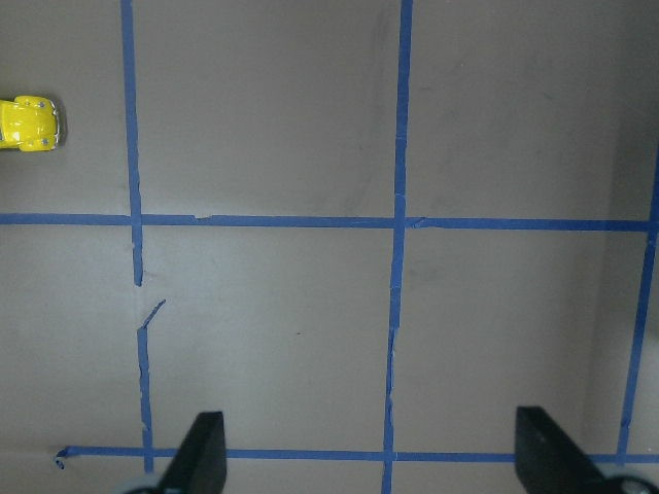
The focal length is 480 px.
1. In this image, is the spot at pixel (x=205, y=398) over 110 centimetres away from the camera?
Nope.
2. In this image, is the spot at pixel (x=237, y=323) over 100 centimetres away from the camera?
Nope.
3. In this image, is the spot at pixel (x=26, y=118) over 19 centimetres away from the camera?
Yep.
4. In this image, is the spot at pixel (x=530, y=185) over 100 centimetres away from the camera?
Nope.
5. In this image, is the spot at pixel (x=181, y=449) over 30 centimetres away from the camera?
Nope.
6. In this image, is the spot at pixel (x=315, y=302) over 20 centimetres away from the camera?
Yep.
